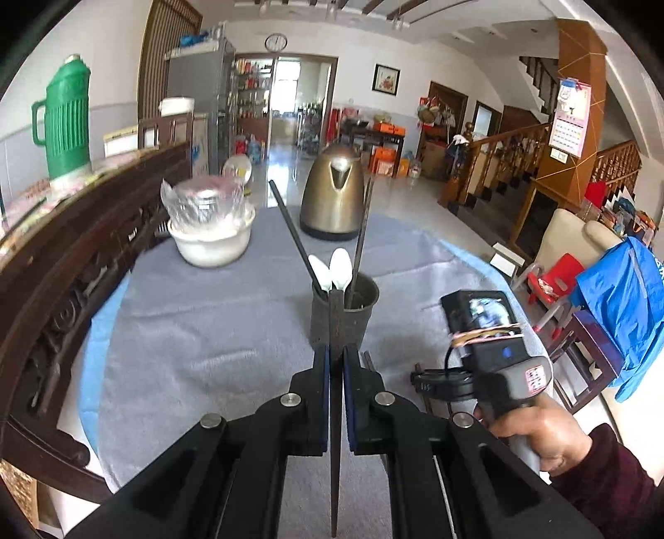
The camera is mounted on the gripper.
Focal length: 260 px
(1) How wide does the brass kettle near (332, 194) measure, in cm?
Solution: 13.9 centimetres.
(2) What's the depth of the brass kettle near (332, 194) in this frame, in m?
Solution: 0.536 metres.
